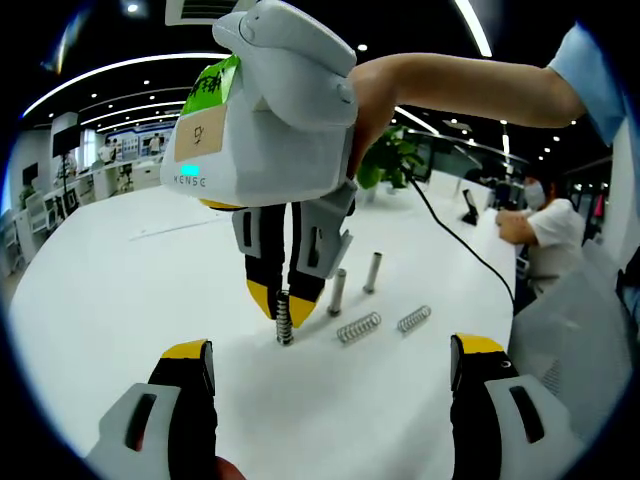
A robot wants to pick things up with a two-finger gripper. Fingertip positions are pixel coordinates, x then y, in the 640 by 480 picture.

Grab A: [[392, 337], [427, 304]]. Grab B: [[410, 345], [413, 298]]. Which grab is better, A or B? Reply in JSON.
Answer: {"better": "A", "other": "slips"}

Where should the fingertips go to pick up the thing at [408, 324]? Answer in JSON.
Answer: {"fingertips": [[392, 329], [432, 312]]}

